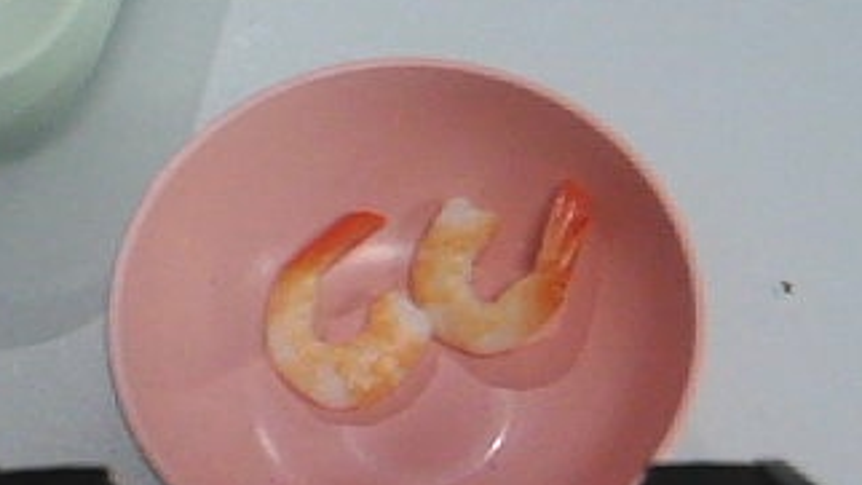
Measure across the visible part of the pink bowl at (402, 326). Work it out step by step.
True span ≈ 13.3 cm
Endpoints: (111, 326), (697, 326)
Span in the image = 697 − 111 = 586 px
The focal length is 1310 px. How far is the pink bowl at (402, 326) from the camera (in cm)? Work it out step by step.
Depth = focal length × true span / span in the image = 1310 × 13.3 / 586 = 29.7 cm
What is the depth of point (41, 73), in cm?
34.5
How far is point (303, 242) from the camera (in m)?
0.35
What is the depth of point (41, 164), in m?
0.39
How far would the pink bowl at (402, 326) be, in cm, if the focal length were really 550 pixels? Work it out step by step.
Depth = focal length × true span / span in the image = 550 × 13.3 / 586 = 12.5 cm
